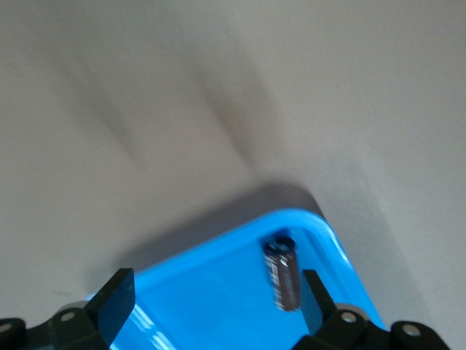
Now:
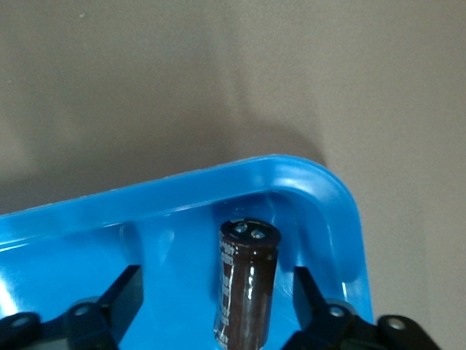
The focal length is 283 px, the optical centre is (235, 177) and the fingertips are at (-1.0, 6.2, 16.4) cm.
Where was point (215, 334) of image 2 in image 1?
[275, 304]
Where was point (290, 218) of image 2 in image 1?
[300, 232]
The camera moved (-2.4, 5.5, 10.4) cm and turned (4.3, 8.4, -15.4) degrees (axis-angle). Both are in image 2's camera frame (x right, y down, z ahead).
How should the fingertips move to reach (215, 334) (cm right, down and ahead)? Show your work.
Same point in image 1: (275, 304)
Lens distortion: small, but the parallax is too slight for a reliable depth
Estimated depth ≈ 14.7 cm
Right of the camera = (x − centre x) × depth ÷ focal length = (215 − 235) × 14.7 ÷ 283 = -1.0 cm
Down from the camera = (y − centre y) × depth ÷ focal length = (334 − 177) × 14.7 ÷ 283 = 8.2 cm
From the fingertips = (right, down, depth) − fingertips = (-1.0, 8.2, 14.7) − (-1.0, 6.2, 16.4) = (0.0, 2.0, -1.7) cm
Between the fingers? no
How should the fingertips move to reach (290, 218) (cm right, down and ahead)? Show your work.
Same point in image 1: (300, 232)
Lens distortion: small
Corrected for the turn = (300, 232) rotated by (-4.3, -8.4, 15.4) degrees = (239, 263)
Parallax in x = 239 − 290 = -51 px
Pixels from centre = 239 − 235 = 4 px
Depth = (focal length × move right − pixels from centre × move ahead) ÷ parallax = (283 × (-2.4) − 4 × 10.4) ÷ (-51) = (-679.2 − 41.6) ÷ (-51) = -720.8 ÷ (-51) = 14.1 cm
Right of the camera = (x − centre x) × depth ÷ focal length = (290 − 235) × 14.1 ÷ 283 = 2.7 cm
Down from the camera = (y − centre y) × depth ÷ focal length = (218 − 177) × 14.1 ÷ 283 = 2.0 cm
From the fingertips = (right, down, depth) − fingertips = (2.7, 2.0, 14.1) − (-1.0, 6.2, 16.4) = (3.7, -4.2, -2.3) cm
Between the fingers? no
